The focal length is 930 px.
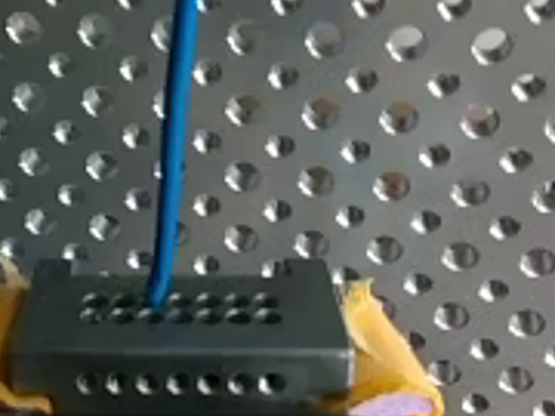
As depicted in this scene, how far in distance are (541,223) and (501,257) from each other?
0.01 m

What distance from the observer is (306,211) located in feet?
0.85

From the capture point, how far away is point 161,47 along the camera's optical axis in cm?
24.1

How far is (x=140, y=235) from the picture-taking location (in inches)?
10.61

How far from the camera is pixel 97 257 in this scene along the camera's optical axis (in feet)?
0.90

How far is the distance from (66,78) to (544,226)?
134 mm

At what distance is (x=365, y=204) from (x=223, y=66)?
2.16 inches

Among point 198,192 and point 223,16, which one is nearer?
point 223,16

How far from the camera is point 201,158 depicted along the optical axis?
255mm

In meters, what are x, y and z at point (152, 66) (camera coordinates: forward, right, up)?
(0.244, -0.033, 0.038)

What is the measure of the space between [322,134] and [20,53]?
8.4 centimetres

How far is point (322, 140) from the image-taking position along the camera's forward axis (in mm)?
250

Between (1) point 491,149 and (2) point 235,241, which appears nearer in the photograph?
(1) point 491,149

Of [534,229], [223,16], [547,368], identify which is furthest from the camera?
[547,368]

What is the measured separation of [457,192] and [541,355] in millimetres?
56

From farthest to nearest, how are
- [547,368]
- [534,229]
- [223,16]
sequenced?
[547,368] > [534,229] > [223,16]

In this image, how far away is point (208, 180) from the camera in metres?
0.26

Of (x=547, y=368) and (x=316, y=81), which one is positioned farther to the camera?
(x=547, y=368)

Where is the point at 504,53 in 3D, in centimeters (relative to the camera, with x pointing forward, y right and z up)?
(23.7, 5.5, 3.8)

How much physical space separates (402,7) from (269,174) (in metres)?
0.06

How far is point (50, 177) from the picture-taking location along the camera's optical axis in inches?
10.32

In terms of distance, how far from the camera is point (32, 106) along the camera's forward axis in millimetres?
254

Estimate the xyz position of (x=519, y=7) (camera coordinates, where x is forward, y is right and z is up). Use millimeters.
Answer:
(229, 57, 48)
